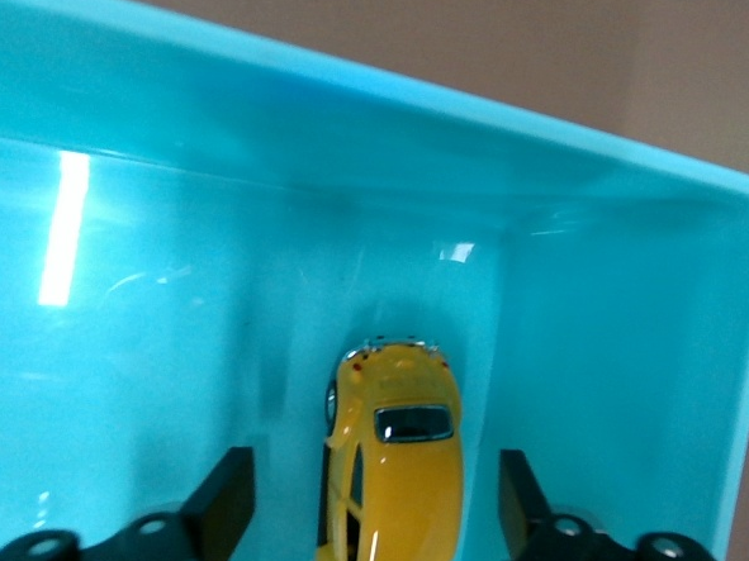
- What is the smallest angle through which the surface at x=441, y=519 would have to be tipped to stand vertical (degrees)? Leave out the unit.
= 84
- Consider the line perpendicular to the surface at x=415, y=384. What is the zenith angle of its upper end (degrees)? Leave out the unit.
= 39
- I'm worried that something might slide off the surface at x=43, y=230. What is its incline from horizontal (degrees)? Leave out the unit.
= 4
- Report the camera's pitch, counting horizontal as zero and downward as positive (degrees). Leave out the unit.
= 73
